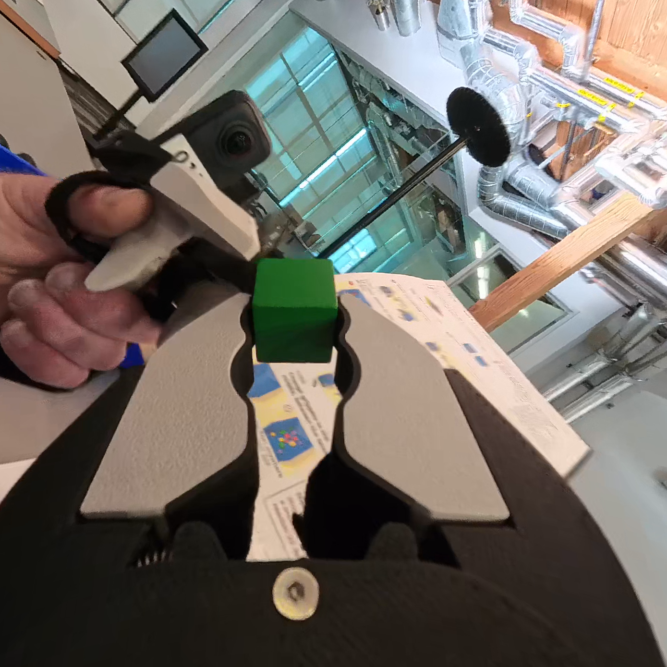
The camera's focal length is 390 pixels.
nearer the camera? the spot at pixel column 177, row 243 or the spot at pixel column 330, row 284 spot at pixel column 330, row 284
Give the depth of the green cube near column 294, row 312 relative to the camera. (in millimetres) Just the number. 114
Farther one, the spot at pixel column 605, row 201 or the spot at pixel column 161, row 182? spot at pixel column 605, row 201
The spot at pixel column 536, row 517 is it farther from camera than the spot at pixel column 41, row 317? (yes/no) no
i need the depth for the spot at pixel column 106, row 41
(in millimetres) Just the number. 3936
